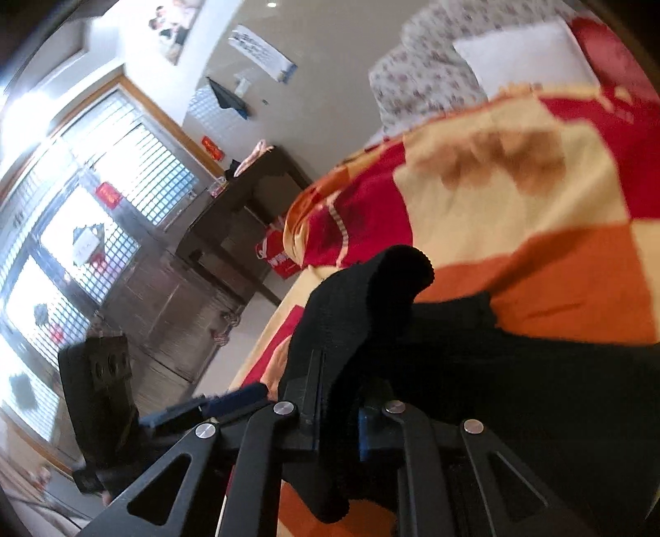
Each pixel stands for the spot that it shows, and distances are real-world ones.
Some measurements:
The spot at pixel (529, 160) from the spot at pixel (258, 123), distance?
The distance separating the spot at pixel (529, 160) and the spot at pixel (258, 123) is roughly 1.81 meters.
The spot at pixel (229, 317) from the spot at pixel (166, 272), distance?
The distance separating the spot at pixel (229, 317) and the spot at pixel (166, 272) is roughly 0.70 meters.
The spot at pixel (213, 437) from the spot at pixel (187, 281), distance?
The distance separating the spot at pixel (213, 437) and the spot at pixel (187, 281) is roughly 2.29 meters.
